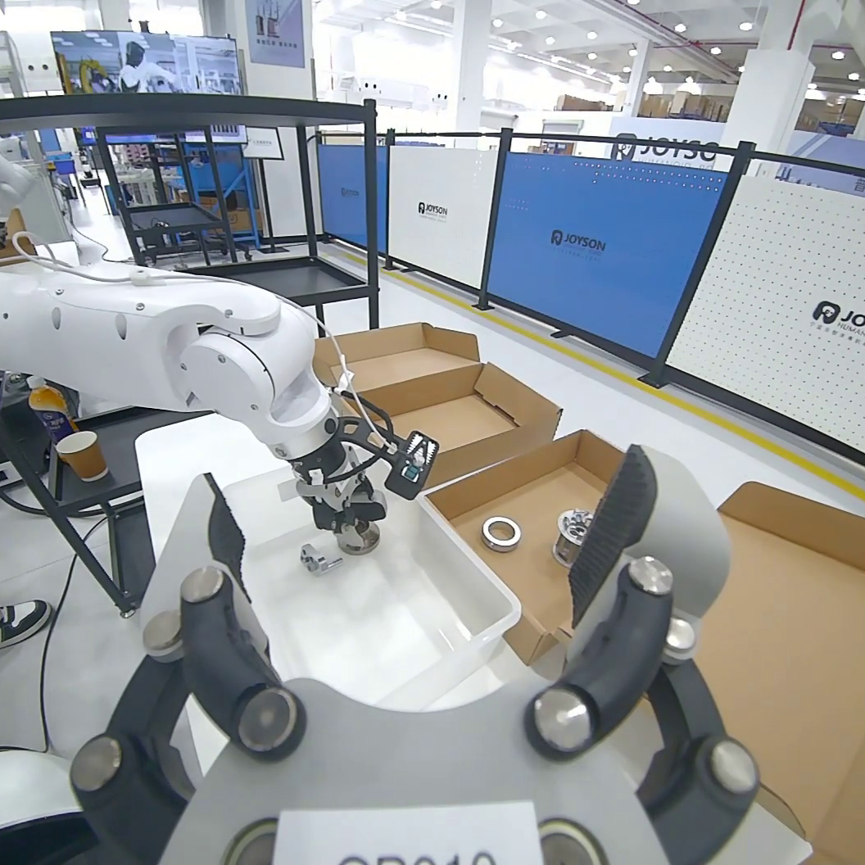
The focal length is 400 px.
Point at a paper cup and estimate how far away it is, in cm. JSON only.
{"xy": [80, 449], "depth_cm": 76.5}
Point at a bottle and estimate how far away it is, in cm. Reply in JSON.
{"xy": [47, 400], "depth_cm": 78.2}
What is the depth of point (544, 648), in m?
0.37
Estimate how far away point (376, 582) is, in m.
0.44
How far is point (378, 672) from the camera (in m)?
0.37
